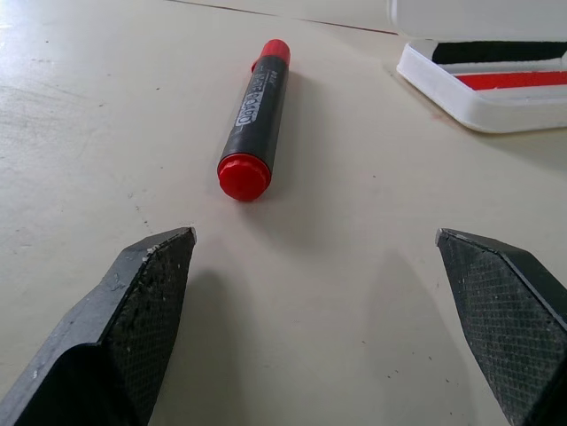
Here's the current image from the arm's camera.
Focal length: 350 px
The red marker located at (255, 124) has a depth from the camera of 135mm.
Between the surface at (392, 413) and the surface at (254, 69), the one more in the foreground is the surface at (392, 413).
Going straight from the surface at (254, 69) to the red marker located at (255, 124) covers 60mm.
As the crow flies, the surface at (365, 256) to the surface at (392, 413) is 47mm.
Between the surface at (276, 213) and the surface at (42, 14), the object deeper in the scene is the surface at (42, 14).
